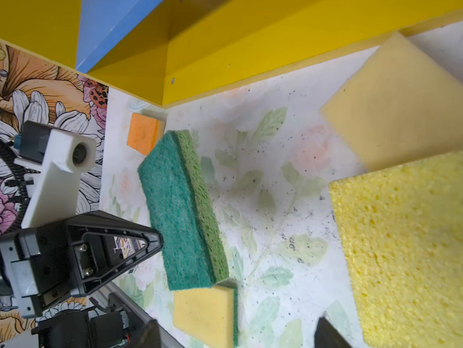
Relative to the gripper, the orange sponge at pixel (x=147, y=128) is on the left.
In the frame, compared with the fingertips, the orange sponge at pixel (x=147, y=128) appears higher.
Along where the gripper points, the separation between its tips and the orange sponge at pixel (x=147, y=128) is 0.381 meters.
